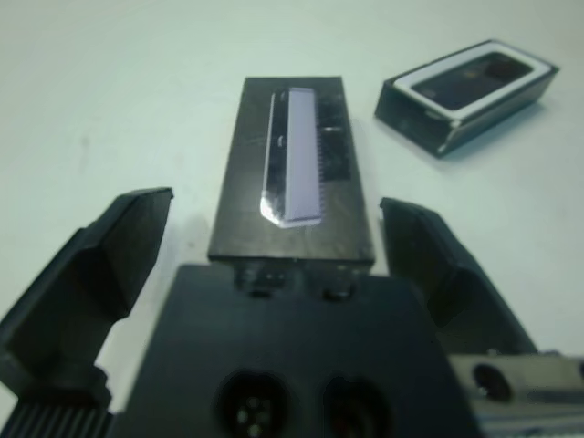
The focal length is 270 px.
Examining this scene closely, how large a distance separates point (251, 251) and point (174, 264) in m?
0.042

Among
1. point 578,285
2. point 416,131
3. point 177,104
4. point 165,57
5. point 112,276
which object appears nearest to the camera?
point 112,276

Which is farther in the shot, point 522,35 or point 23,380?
point 522,35

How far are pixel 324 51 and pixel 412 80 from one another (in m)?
0.097

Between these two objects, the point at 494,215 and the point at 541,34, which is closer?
the point at 494,215

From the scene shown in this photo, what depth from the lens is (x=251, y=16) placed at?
0.263 m

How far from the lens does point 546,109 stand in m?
0.166

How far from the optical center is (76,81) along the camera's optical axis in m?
0.201

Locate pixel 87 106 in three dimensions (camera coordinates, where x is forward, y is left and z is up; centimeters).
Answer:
(18.1, 12.7, 7.7)

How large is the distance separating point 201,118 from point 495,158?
0.551 feet

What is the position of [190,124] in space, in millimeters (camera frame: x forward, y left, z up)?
(165, 52, 59)

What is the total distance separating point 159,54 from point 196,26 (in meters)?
0.061

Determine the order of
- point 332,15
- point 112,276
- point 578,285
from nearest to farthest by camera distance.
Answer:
point 112,276 → point 578,285 → point 332,15

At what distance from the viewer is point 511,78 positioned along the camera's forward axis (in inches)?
5.98

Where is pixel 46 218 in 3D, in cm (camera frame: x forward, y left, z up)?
(12.6, 10.8, 0.1)

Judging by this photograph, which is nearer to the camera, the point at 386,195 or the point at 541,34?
the point at 386,195

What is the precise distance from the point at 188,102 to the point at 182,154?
51 mm

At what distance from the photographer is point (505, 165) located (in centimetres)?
13.9

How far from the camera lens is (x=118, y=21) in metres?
0.270

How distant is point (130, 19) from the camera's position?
0.888 ft

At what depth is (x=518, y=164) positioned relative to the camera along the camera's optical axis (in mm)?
139

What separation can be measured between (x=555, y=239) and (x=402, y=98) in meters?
0.095

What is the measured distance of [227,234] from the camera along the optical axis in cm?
9.1
